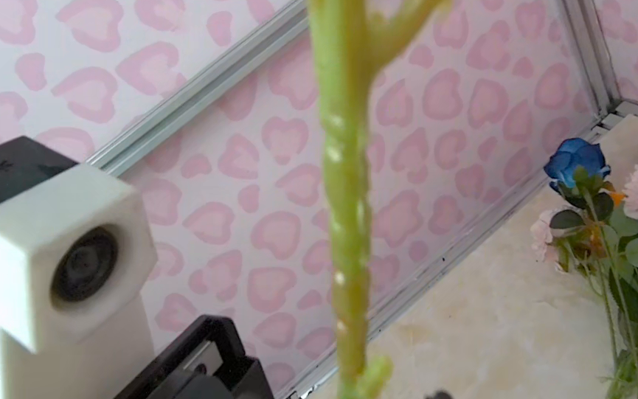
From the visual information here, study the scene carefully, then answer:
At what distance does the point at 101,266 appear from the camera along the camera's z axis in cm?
12.3

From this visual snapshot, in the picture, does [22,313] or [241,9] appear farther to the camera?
[241,9]

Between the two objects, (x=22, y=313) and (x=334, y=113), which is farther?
(x=22, y=313)

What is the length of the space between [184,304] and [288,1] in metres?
0.403

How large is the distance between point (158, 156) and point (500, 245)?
464mm

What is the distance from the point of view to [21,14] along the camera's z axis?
50.6cm

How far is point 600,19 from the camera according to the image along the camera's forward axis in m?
0.675

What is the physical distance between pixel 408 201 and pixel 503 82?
0.220 metres

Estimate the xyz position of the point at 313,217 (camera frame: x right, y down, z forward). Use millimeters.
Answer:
(-6, 22, 712)

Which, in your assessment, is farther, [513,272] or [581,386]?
[513,272]

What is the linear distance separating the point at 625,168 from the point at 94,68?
675 mm

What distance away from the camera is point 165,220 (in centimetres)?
64.5

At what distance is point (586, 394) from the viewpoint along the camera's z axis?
50.8 centimetres

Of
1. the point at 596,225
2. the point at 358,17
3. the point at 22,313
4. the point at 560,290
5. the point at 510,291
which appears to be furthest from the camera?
the point at 510,291

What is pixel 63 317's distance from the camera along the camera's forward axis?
0.387 ft

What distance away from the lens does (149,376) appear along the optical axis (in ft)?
0.568

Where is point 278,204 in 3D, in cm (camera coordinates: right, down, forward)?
(-5.4, 0.4, 68.6)

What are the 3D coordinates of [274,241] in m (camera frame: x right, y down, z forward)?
(-0.061, 0.052, 0.706)

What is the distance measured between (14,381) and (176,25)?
0.489 meters

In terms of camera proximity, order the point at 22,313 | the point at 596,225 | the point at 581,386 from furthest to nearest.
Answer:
the point at 596,225, the point at 581,386, the point at 22,313

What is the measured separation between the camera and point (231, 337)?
19.7cm

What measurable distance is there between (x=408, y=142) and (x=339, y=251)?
2.162ft

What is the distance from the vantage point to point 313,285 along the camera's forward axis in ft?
2.480
